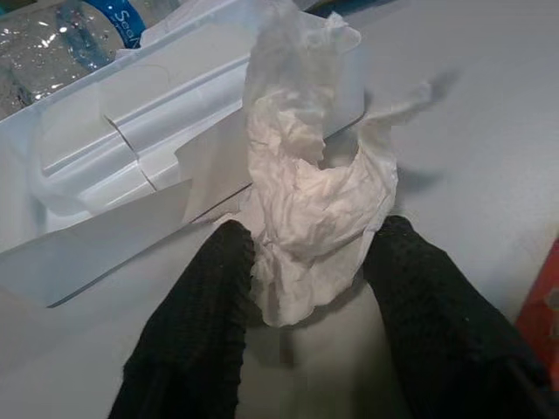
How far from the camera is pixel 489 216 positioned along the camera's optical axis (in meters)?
0.101

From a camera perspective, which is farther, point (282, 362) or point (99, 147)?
point (99, 147)

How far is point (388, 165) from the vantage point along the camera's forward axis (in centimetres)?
9.0

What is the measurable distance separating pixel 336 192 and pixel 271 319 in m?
0.038

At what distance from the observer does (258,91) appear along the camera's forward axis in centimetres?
10.1

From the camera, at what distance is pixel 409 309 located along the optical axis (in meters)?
0.070

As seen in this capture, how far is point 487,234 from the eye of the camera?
9.8 cm

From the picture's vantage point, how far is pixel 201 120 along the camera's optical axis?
0.136m

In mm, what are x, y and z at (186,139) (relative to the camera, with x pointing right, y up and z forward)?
(-36, 27, 133)

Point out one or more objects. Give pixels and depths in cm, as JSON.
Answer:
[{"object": "white tray", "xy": [114, 175], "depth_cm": 13.1}, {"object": "crumpled tissue", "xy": [306, 193], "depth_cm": 9.1}]

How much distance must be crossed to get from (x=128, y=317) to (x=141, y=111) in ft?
0.240

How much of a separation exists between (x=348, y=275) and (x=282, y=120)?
0.150 ft

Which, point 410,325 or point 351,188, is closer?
point 410,325

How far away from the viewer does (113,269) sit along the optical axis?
0.433ft

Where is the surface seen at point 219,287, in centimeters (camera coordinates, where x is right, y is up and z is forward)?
(-1.2, -1.5, 7.0)

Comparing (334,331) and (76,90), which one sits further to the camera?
(76,90)

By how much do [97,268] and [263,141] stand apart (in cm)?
7.8

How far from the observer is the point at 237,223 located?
0.325 ft
